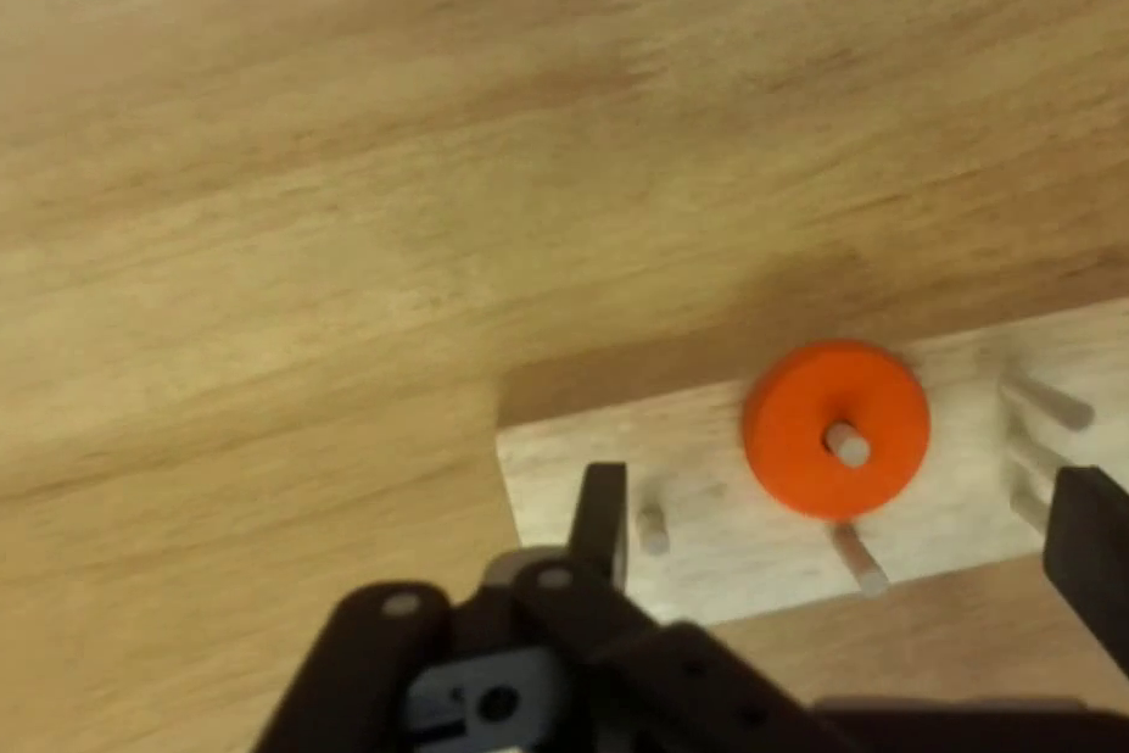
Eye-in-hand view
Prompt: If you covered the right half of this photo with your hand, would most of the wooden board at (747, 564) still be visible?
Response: no

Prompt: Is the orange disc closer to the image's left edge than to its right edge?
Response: no

